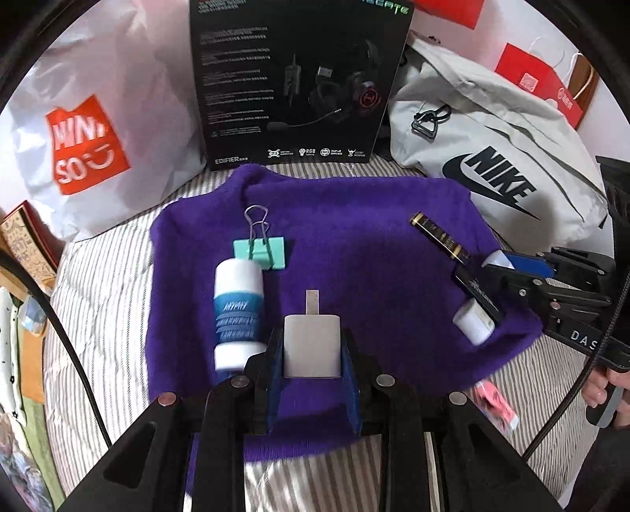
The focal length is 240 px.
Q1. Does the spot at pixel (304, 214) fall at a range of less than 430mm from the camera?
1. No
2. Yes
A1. 2

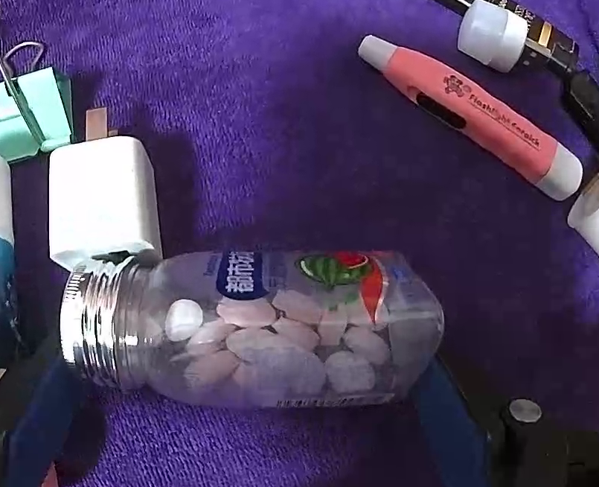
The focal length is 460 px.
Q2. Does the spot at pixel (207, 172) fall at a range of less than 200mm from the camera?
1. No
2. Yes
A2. 2

